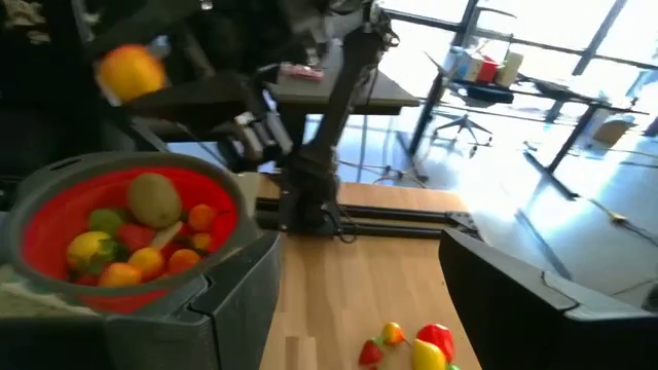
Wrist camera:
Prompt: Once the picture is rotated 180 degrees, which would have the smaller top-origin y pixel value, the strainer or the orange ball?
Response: the strainer

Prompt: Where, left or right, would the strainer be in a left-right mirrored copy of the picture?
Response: right

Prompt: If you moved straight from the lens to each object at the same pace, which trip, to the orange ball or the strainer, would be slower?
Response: the strainer

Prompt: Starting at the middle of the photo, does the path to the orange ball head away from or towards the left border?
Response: towards

